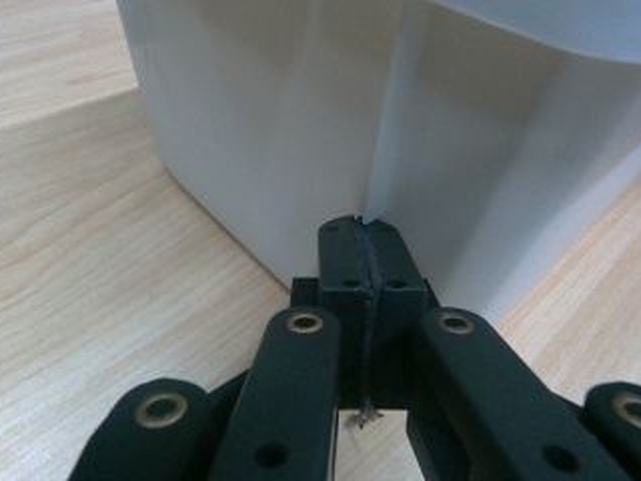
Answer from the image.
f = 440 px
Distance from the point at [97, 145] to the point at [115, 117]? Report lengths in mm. Around 25 millimeters.
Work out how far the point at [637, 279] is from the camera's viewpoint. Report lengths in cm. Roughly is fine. Somewhere near 19 centimeters.
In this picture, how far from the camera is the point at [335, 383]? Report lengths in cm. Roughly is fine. It's roughly 6 centimeters from the lens.
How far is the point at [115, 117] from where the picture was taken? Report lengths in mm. The depth is 233 millimeters.
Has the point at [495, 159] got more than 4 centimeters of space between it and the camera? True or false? true
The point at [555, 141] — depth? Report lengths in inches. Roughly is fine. Approximately 3 inches.
